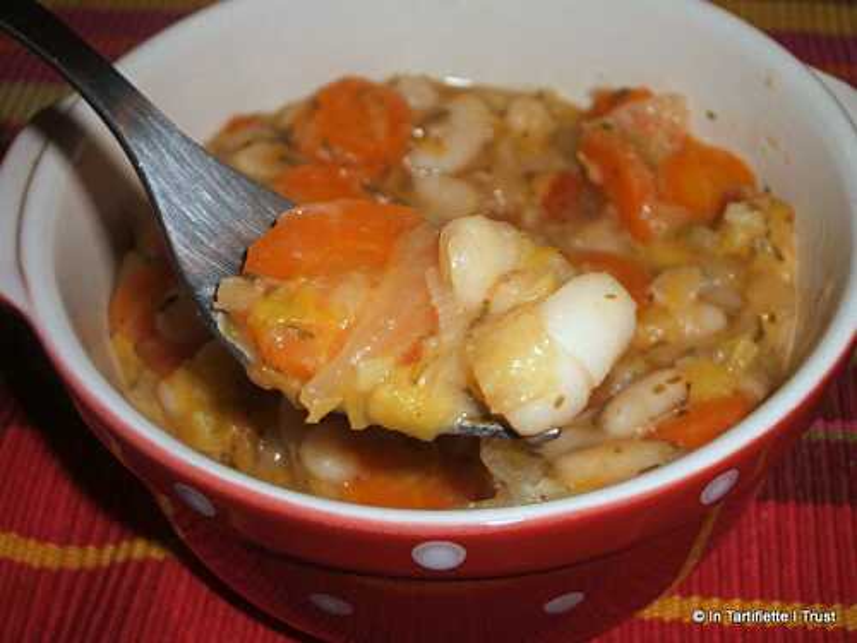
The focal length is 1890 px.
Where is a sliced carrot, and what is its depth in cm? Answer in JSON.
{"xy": [329, 239], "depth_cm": 25.2}
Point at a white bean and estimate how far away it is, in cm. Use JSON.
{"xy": [552, 352], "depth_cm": 23.4}
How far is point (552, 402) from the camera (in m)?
0.234
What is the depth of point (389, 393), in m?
0.236
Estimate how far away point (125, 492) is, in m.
0.295
